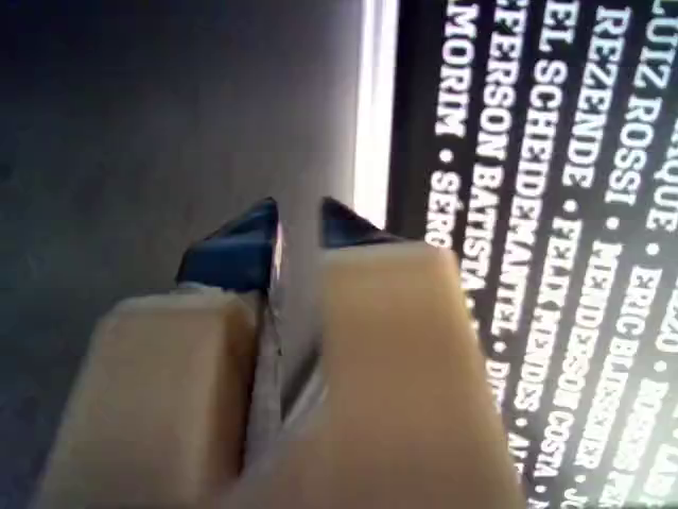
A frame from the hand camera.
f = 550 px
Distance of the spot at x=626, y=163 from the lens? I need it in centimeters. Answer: 52.7
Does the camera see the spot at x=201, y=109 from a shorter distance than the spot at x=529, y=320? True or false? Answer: True.
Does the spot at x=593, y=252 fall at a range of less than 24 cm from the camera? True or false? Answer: False.
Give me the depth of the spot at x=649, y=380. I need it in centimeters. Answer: 60.4
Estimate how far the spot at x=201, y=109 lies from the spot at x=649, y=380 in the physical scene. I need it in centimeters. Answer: 56.5
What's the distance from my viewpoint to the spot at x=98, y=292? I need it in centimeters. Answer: 27.9
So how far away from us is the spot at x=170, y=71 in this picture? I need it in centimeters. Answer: 29.3
